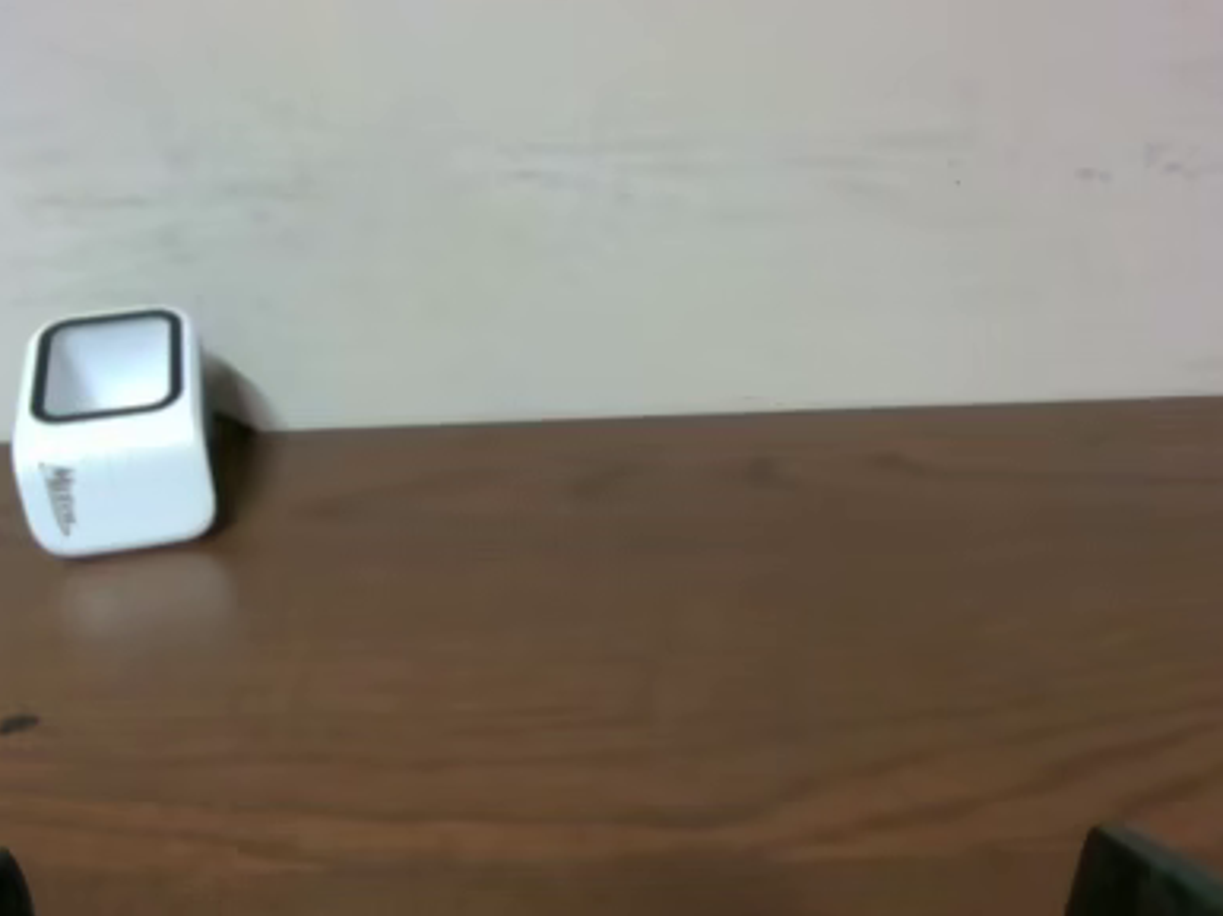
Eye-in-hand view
Q: To pick up the small white box at 115,416, how wide is it across? Use a full sentence.
A: The physical width of the small white box at 115,416 comes out to 0.086 m.
